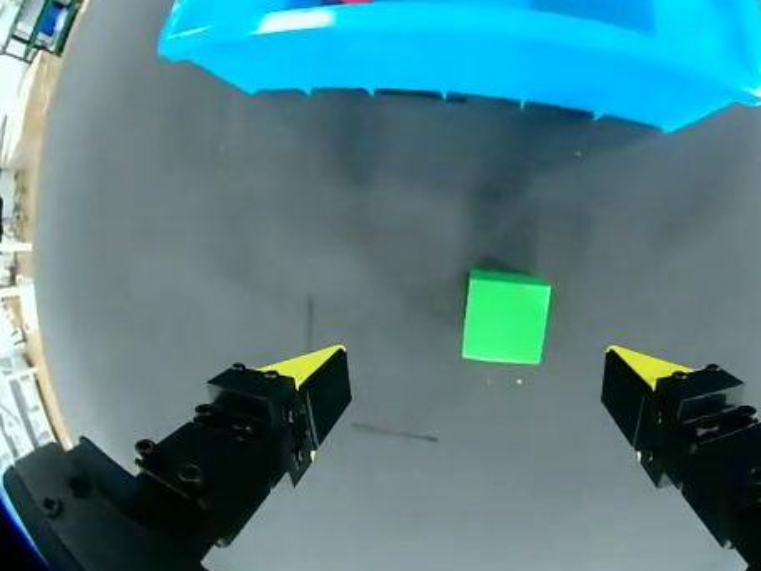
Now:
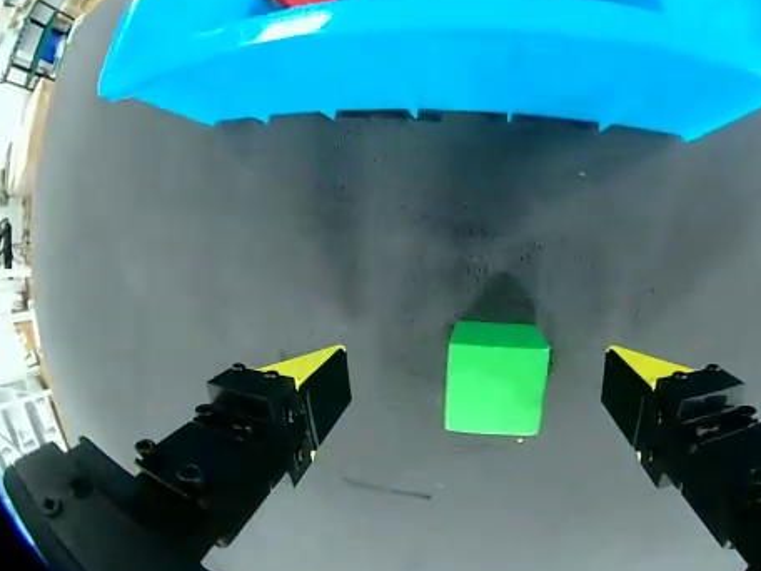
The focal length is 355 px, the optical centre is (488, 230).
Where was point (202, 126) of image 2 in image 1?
[243, 94]
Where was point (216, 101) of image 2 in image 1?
[266, 71]
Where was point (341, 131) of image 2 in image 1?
[377, 106]
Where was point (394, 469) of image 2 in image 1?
[404, 411]
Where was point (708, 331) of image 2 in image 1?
[681, 294]
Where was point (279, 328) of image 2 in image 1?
[307, 277]
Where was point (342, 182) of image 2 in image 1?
[376, 150]
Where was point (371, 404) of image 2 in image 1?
[388, 347]
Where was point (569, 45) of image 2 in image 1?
[578, 54]
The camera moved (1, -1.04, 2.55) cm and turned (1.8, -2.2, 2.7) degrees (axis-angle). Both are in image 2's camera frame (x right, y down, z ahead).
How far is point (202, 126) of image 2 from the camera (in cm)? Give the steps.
In image 1: (243, 94)
Lens distortion: too large to triangulate
Estimated depth ≈ 12.7 cm
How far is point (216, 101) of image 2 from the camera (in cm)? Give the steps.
In image 1: (266, 71)
Lens distortion: too large to triangulate
Estimated depth ≈ 9.6 cm
